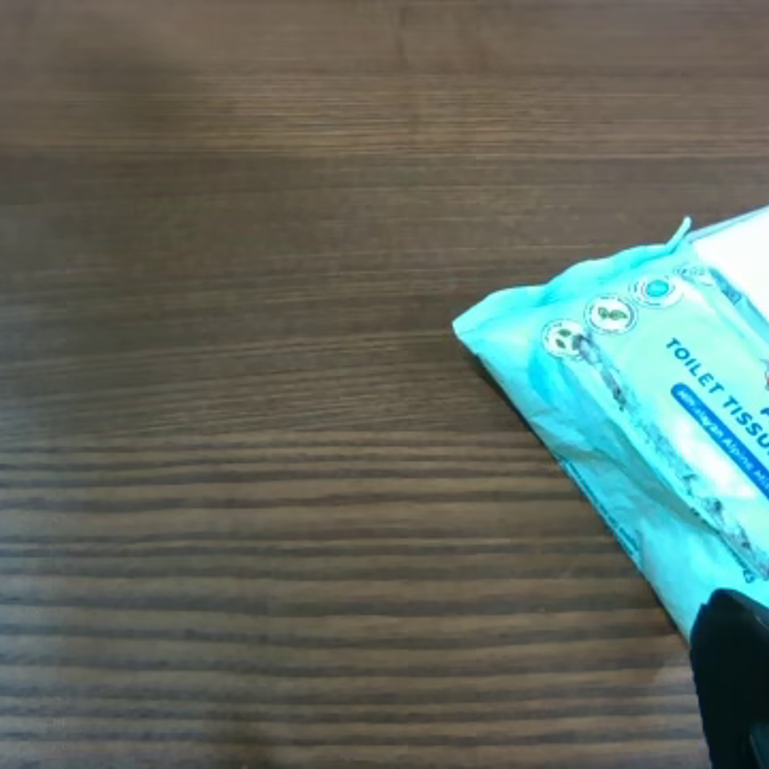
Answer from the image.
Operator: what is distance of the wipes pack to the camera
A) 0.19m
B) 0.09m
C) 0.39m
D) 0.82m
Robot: A
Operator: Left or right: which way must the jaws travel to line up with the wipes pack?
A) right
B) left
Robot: A
